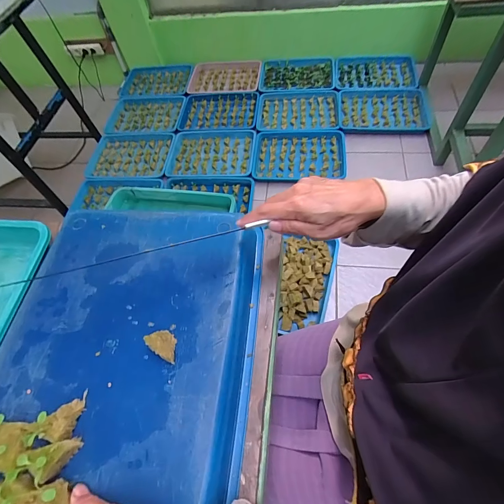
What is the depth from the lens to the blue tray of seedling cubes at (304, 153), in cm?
137.9
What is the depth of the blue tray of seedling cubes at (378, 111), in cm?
147.2
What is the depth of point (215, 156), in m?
1.413
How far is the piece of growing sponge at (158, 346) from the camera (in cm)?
32.3
